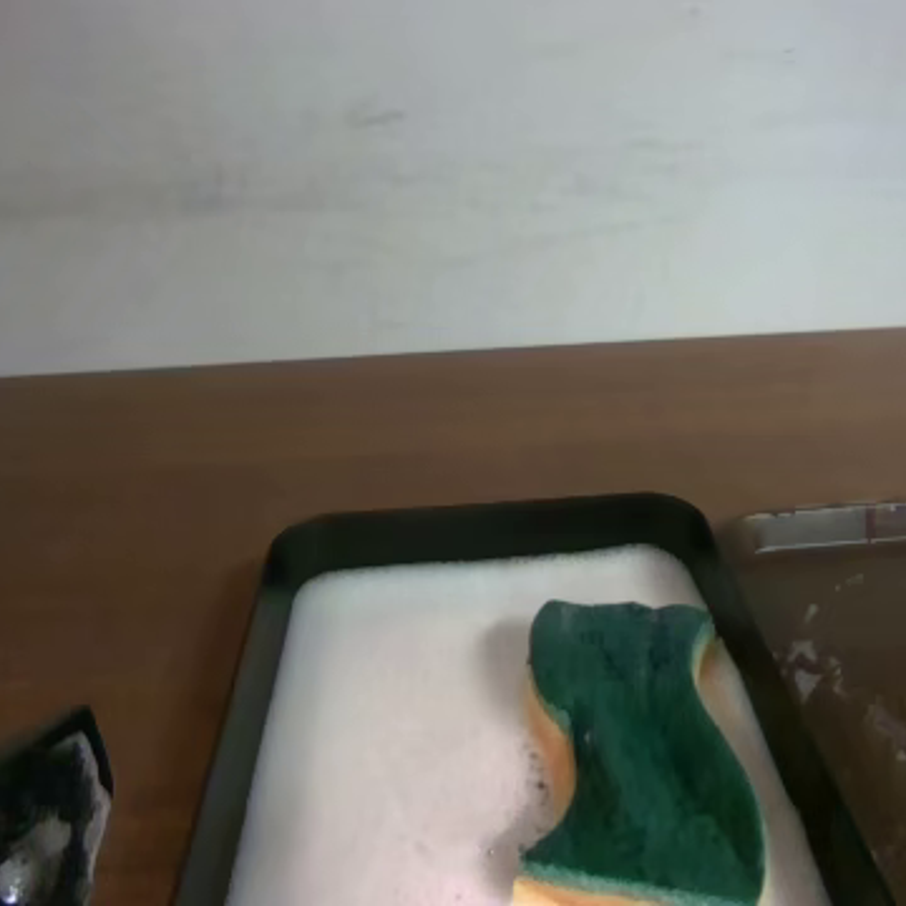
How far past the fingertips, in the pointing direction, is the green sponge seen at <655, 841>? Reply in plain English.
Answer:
In the pointing direction, the distance still to close between the jaws and the green sponge seen at <655, 841> is 8.7 centimetres.
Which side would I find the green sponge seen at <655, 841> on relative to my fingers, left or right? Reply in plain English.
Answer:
For alignment with the green sponge seen at <655, 841>, the direction of travel is right.
